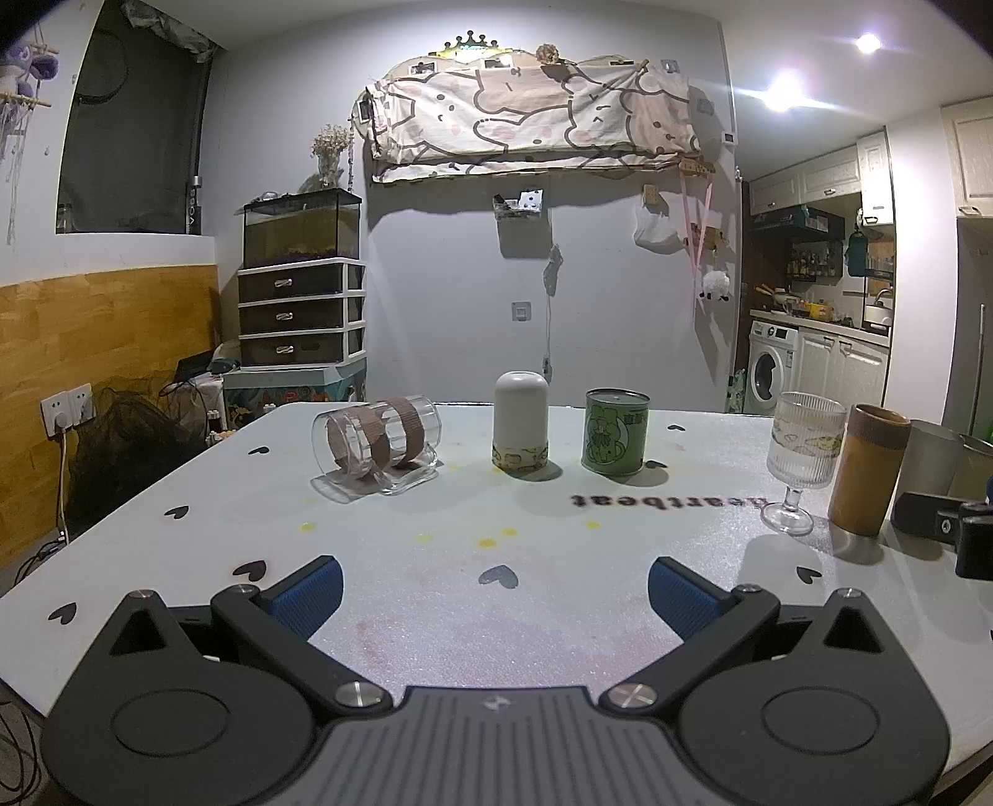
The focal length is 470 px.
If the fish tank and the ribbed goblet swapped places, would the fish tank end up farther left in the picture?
no

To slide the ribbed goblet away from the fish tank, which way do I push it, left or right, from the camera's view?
right

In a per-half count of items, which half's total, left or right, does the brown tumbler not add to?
left

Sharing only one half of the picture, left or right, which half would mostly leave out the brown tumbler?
left

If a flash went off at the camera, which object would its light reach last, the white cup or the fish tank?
the fish tank

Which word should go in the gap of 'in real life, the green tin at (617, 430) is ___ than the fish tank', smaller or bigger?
smaller

